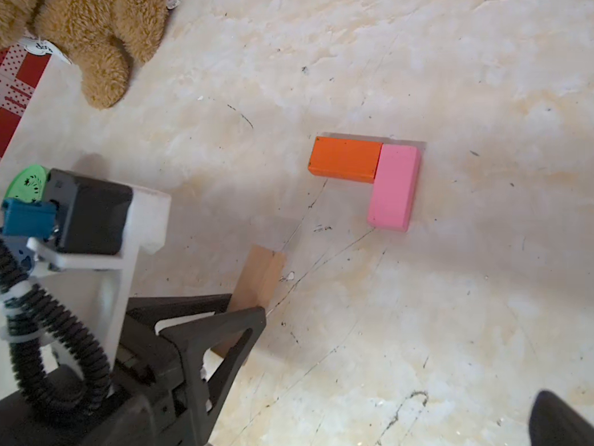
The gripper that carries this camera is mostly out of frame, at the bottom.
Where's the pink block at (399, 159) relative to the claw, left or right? right
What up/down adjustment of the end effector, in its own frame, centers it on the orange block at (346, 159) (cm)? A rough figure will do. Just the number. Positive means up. -2
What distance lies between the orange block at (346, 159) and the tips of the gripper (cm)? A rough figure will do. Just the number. 23
